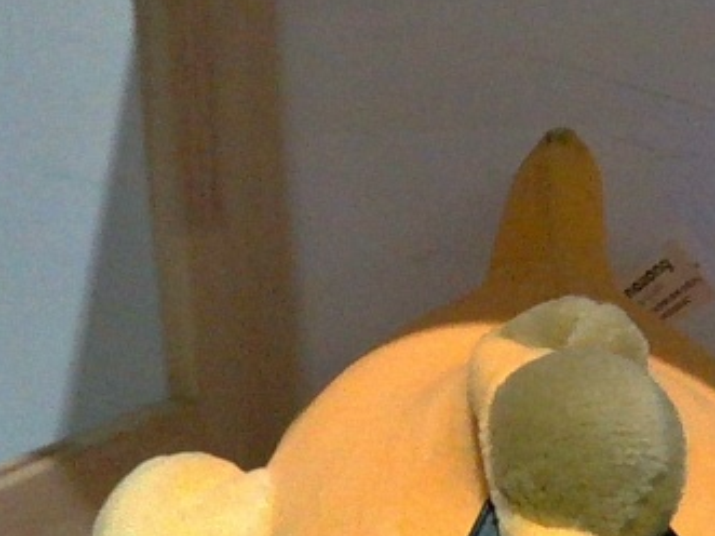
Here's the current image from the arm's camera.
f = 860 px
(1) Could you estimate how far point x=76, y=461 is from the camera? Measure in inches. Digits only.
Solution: 12.3
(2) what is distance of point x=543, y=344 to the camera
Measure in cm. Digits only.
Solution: 9.8
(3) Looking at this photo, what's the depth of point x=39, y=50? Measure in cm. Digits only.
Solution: 51.4
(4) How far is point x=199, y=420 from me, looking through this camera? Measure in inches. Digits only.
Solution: 14.7
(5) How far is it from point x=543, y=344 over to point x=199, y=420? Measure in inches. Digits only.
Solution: 11.6
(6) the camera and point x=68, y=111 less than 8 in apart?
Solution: No.
